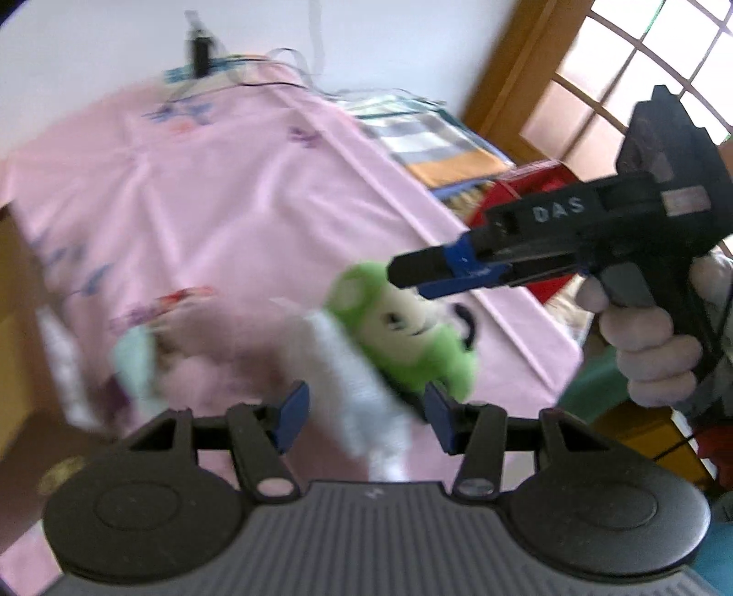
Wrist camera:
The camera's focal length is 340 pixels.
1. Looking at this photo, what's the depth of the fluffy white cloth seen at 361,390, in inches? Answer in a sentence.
In camera coordinates, the fluffy white cloth seen at 361,390 has a depth of 8.0 in.
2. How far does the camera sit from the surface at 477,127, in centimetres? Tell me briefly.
The depth of the surface at 477,127 is 130.8 cm.
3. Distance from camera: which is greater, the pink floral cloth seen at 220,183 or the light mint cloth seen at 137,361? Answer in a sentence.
Ranking the pink floral cloth seen at 220,183 and the light mint cloth seen at 137,361 by depth, the farther comes out as the pink floral cloth.
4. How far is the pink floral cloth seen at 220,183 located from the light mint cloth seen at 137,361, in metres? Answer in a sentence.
Measured in 3D, the distance from the pink floral cloth seen at 220,183 to the light mint cloth seen at 137,361 is 0.239 m.
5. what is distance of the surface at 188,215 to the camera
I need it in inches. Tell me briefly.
The surface at 188,215 sits 12.0 in from the camera.
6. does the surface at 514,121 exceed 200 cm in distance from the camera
no
